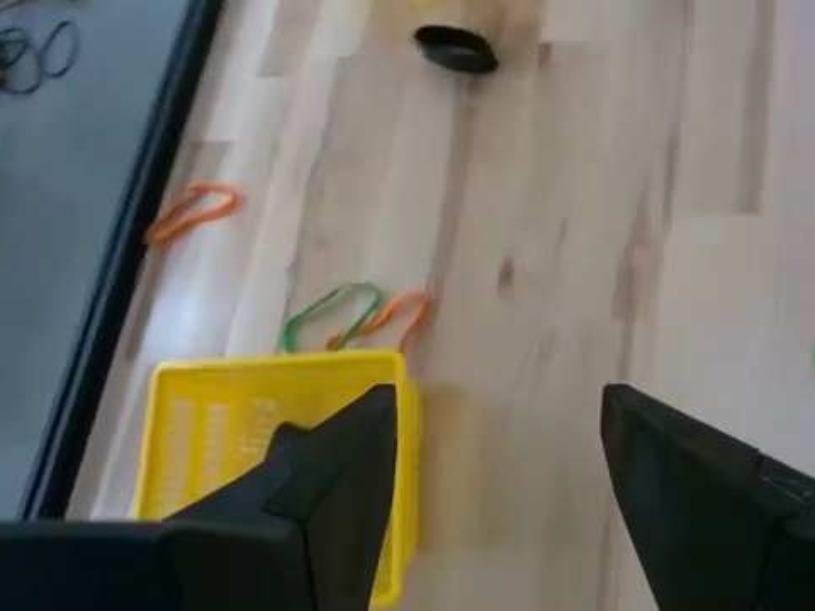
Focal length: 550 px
Side offset from my fingertips to the bright yellow basket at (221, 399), in centimeters? Just the number. Positive means right. -> -15.0
Is the bright yellow basket still farther away than 9.8cm along the line the tool tip is pointing? -> yes
